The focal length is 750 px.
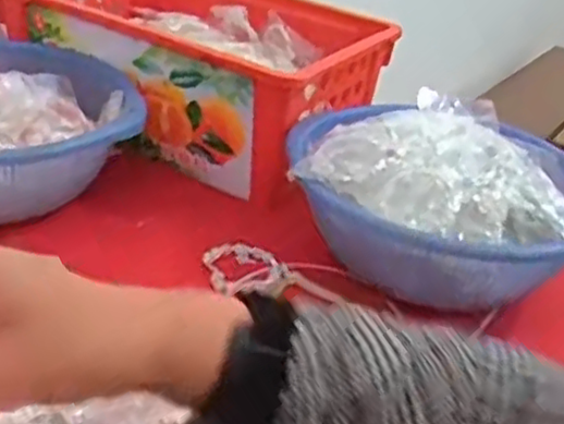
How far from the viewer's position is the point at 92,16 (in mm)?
709

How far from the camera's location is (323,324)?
0.32 m

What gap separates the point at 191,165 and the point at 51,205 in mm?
152

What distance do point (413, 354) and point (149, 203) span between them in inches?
15.94

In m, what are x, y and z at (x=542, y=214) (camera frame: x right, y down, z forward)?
(0.198, 0.002, 0.565)

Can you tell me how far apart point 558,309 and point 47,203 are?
61.8 cm

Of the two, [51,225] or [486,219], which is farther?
[51,225]

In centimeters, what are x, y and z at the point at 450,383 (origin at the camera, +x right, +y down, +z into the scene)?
(7.2, 7.3, 31.8)

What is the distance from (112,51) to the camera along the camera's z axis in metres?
0.72

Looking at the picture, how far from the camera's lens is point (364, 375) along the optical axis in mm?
310

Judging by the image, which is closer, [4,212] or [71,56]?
[4,212]

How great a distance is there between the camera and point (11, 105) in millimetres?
602

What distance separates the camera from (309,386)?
303 mm

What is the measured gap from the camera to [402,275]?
55.0 centimetres

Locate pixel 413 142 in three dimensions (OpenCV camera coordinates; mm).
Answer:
(105, -56, 596)

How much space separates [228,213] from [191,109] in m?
0.10

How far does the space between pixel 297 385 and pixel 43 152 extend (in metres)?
0.35

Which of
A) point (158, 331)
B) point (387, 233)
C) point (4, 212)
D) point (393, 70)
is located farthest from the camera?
point (393, 70)

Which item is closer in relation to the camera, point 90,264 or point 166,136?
point 90,264

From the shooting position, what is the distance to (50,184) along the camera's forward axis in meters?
0.59

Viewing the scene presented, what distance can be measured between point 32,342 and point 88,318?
2.4 centimetres

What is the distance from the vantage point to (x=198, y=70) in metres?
0.67

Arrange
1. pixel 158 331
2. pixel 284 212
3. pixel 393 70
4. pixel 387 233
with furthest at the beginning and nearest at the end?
pixel 393 70, pixel 284 212, pixel 387 233, pixel 158 331
